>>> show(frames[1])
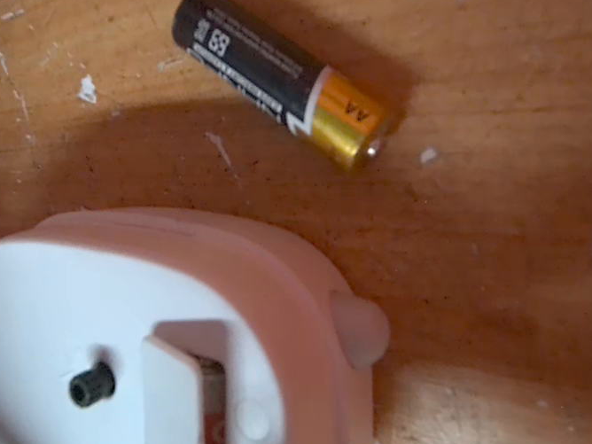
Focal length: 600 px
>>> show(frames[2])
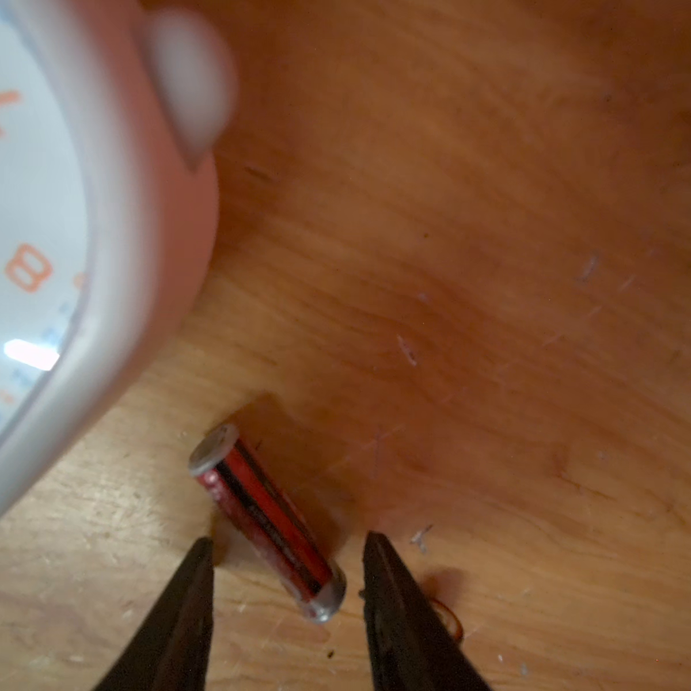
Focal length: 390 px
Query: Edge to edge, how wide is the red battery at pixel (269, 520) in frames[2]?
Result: 0.012 m
